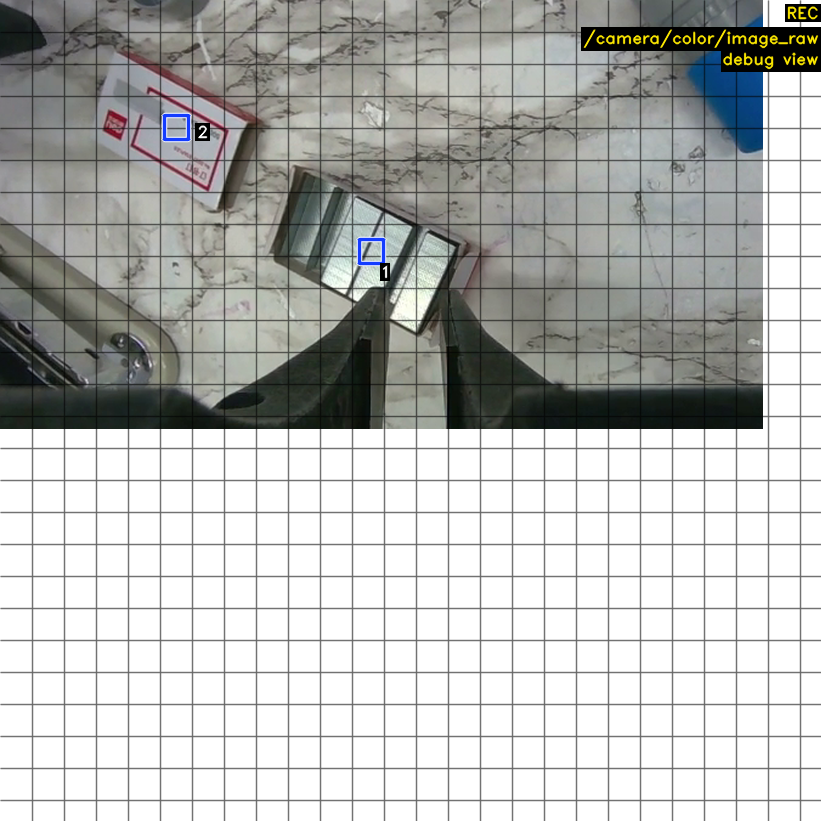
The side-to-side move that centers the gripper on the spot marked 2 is 98mm to the left.
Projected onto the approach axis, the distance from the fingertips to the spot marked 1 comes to 44mm.
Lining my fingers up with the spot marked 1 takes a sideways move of 19mm to the left.
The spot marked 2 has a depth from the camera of 210mm.
